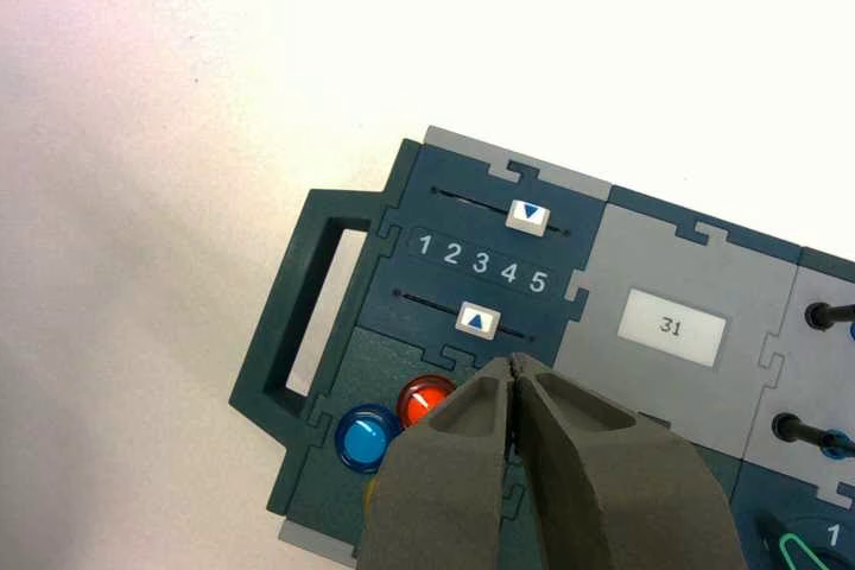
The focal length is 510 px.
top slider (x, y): (527, 213)
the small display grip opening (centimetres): 2.5
